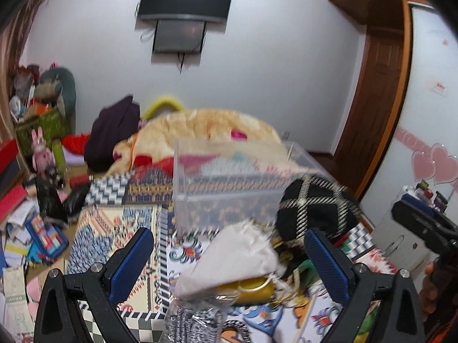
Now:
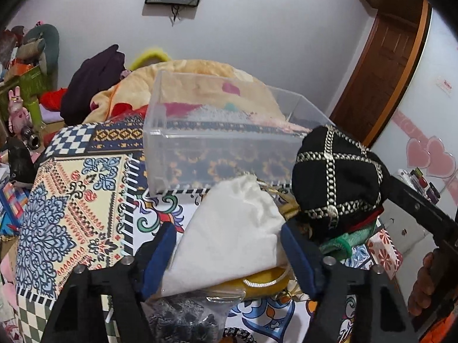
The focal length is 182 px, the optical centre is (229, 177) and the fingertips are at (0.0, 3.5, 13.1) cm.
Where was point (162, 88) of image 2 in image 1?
[178, 145]
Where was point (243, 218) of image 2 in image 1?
[240, 248]
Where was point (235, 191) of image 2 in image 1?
[237, 231]
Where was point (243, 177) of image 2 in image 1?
[244, 221]
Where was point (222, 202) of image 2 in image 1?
[227, 239]
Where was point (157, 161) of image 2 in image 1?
[182, 213]
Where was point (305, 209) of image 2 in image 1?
[285, 241]
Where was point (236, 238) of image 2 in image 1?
[235, 261]
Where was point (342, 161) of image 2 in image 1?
[312, 204]
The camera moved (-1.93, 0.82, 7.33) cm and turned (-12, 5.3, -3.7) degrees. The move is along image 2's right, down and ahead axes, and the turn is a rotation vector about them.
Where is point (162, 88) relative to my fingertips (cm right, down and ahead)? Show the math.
Same point in image 1: (178, 145)
Lens distortion: too large to triangulate
Depth by eye ~ 22.8 cm
Right of the camera ~ -9.8 cm
Down from the camera ~ -12.9 cm
From the fingertips = (right, down, depth) - fingertips = (-9.8, -12.9, 22.8) - (0.0, 3.5, 13.1) = (-9.8, -16.4, 9.7) cm
Would closing now pinch that exact spot? no
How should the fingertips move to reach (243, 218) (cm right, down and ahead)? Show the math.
Same point in image 1: (240, 248)
Lens distortion: small
Without the rotation = (240, 248) rotated by (12, -5.3, 3.7) degrees = (220, 207)
Disparity in x = 220 - 243 = -23 px
Pixels from centre = 220 - 229 = -9 px
Depth = (focal length * move right - pixels from centre * move ahead) / disparity = (182 * (-1.93) - (-9) * 7.33) / (-23) = (-351.26 - (-65.97)) / (-23) = -285.29 / (-23) = 12.4 cm
Right of the camera = (x - centre x) * depth / focal length = (243 - 229) * 12.4 / 182 = 1.0 cm
Down from the camera = (y - centre y) * depth / focal length = (218 - 177) * 12.4 / 182 = 2.8 cm
From the fingertips = (right, down, depth) - fingertips = (1.0, 2.8, 12.4) - (0.0, 3.5, 13.1) = (1.0, -0.7, -0.7) cm
Would closing now pinch that exact spot? yes
